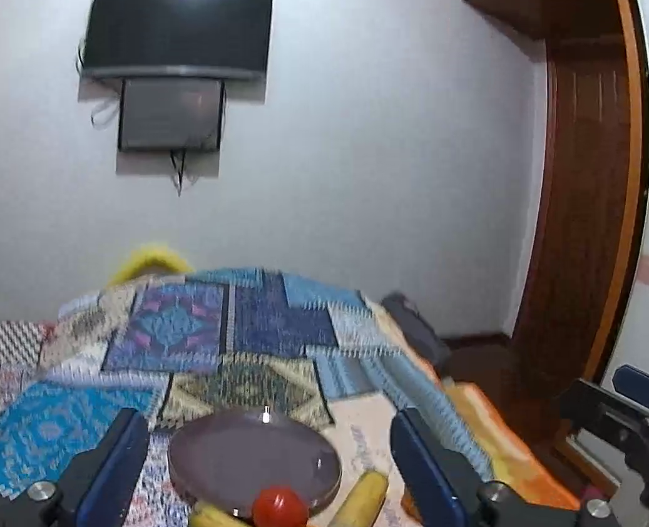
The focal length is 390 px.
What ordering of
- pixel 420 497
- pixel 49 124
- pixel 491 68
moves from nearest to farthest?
pixel 420 497 → pixel 49 124 → pixel 491 68

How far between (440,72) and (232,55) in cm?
103.6

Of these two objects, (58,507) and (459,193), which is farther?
(459,193)

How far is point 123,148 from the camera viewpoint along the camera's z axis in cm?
125.5

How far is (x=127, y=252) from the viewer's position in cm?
141.3

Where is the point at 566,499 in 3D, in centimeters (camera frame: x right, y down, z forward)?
(31.9, 27.5, 34.3)

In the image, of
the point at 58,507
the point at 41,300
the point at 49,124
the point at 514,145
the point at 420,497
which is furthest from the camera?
the point at 514,145

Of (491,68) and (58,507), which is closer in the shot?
(58,507)

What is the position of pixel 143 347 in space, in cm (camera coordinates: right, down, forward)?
(-31.1, 14.0, 60.1)

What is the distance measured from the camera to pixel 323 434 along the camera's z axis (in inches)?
18.54

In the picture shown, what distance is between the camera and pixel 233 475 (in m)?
0.36

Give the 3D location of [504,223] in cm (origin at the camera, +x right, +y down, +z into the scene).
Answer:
(108.2, -26.5, 213.4)

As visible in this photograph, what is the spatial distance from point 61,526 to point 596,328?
2.29 metres

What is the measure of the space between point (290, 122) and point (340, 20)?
566 mm

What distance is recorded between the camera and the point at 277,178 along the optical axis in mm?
1581

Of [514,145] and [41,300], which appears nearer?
[41,300]

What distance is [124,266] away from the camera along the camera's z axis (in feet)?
4.66

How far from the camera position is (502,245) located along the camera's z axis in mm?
2170

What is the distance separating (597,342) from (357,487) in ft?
4.14

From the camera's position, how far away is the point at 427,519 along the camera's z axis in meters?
0.08

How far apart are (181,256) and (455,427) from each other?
131.4cm

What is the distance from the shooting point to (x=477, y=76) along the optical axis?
1.82 m

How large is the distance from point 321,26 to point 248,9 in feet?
1.12
